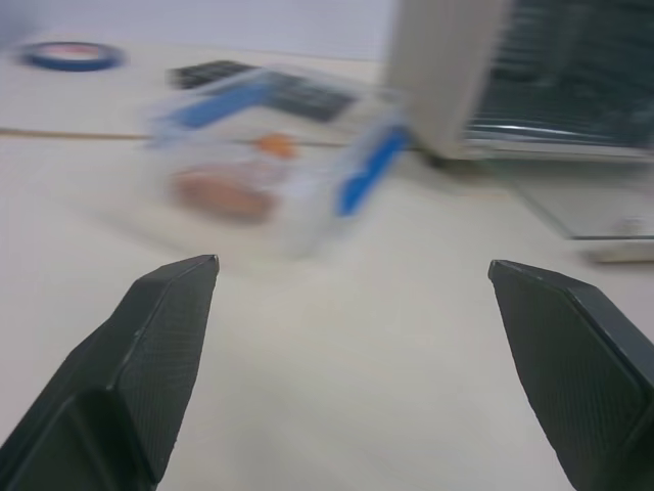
<question>Camera distance of the surface at 596,327? No need to be exact.</question>
<answer>Around 65 millimeters.</answer>
<question>Camera distance of the surface at 597,400? No need to be exact.</question>
<answer>Around 64 millimeters.</answer>
<question>Camera distance of the surface at 135,318? No need to be exact.</question>
<answer>Around 65 millimeters.</answer>
